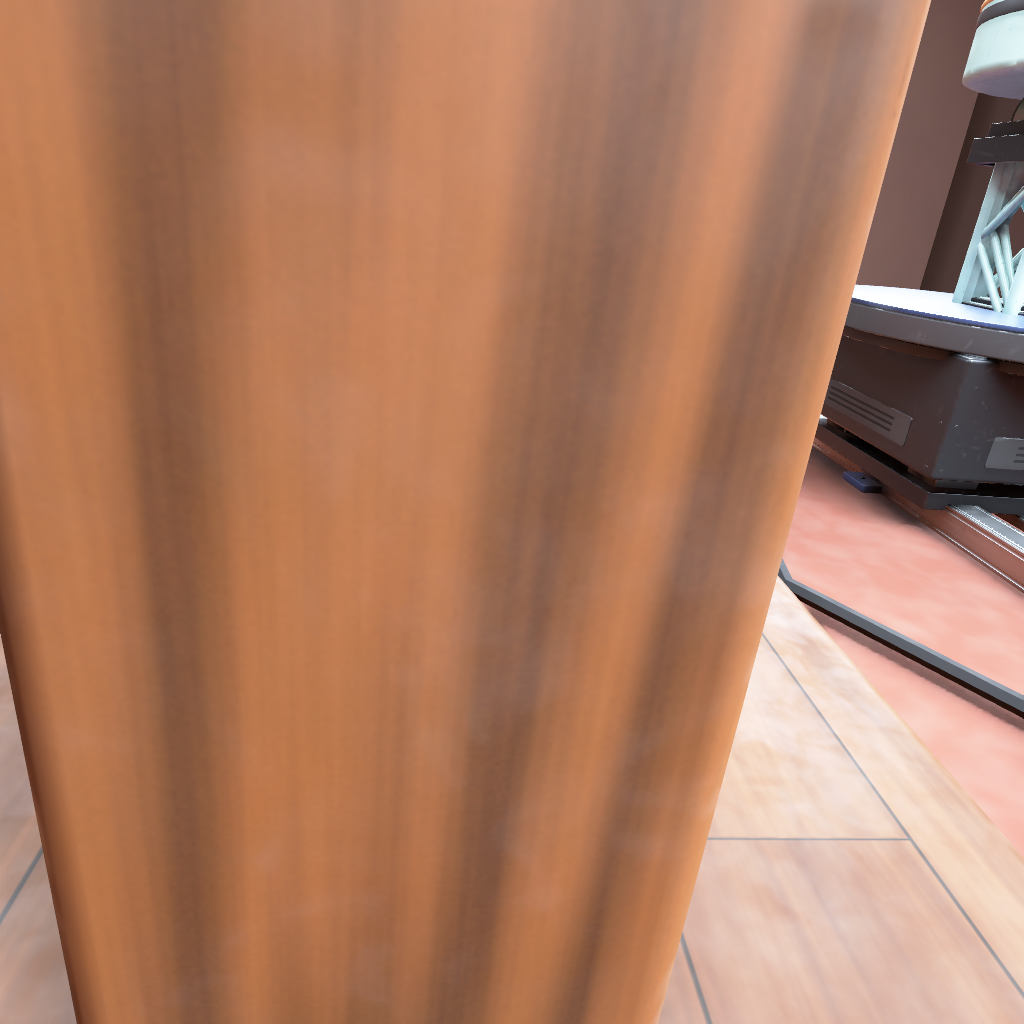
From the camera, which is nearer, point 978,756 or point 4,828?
point 4,828

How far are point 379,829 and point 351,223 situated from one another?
0.14 meters

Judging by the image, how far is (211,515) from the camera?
0.497 feet

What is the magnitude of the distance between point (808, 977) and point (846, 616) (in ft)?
1.37

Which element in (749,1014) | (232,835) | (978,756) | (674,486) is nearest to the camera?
(674,486)

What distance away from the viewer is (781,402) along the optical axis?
15.3 centimetres

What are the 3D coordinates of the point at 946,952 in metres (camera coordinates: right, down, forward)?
(0.191, 0.194, 0.329)

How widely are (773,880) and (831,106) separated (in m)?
0.34

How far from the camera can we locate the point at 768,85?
0.13m

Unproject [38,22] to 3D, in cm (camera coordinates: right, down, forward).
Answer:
(-7.4, -7.6, 11.7)

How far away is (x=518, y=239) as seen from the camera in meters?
0.14

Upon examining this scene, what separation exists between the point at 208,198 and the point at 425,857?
0.16m

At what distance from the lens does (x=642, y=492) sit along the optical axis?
0.16m

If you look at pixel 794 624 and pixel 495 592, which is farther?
pixel 794 624

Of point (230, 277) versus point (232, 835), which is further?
point (232, 835)

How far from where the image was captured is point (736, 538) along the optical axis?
0.16m

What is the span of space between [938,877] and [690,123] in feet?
1.27

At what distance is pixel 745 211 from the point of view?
0.14 metres

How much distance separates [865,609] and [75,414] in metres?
0.74

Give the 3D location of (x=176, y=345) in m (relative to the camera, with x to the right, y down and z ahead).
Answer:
(-0.062, -0.031, 0.138)

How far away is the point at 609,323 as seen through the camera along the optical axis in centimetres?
14.3

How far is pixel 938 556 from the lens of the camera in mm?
871

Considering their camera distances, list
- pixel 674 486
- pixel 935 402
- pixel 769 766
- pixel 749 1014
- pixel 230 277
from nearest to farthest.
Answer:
1. pixel 230 277
2. pixel 674 486
3. pixel 749 1014
4. pixel 769 766
5. pixel 935 402
